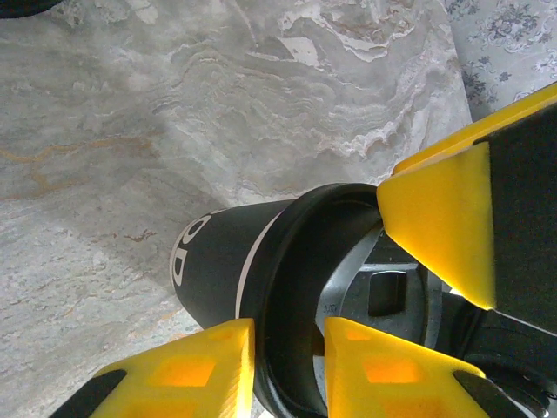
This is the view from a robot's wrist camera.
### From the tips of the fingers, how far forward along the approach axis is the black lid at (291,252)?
About 1.8 centimeters, forward only.

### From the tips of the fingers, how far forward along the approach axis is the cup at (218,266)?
About 4.0 centimeters, forward only.

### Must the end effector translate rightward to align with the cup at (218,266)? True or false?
false

